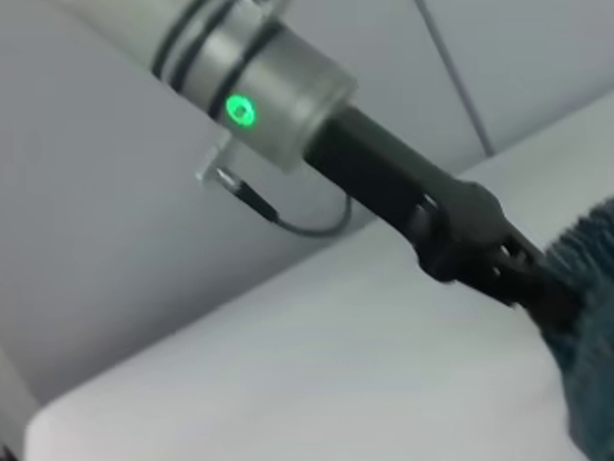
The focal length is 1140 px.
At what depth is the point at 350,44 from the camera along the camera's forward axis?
2.730 feet

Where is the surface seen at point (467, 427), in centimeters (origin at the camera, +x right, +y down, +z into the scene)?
(8.0, 9.8, 57.4)

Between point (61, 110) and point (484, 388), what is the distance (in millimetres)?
379

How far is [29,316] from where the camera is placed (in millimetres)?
859

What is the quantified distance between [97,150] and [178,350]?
0.516 feet

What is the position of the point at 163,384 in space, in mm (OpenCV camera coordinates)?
(-99, 106, 797)

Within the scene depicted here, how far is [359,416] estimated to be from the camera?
0.632m

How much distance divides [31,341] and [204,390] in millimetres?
177

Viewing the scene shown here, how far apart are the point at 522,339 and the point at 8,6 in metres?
0.415

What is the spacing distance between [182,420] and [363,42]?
0.991 ft

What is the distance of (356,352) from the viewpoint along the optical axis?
70.2 cm

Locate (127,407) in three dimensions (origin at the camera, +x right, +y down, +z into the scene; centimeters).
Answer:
(-12.2, 12.0, 79.2)

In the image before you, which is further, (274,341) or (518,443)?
(274,341)

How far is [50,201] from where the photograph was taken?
83.2 centimetres

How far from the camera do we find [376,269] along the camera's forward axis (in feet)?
2.624

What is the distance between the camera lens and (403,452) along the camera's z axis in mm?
580

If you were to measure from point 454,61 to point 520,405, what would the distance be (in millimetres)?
358

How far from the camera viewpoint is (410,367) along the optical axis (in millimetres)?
651

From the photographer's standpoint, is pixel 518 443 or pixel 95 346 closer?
pixel 518 443

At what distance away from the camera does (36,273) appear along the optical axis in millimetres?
849

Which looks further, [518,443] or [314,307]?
[314,307]
